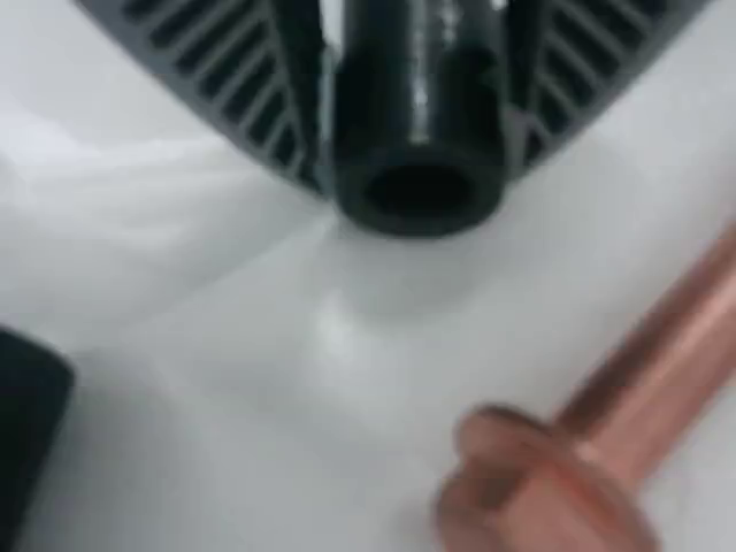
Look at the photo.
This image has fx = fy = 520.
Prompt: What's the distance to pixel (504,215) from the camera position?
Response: 11.7 centimetres.

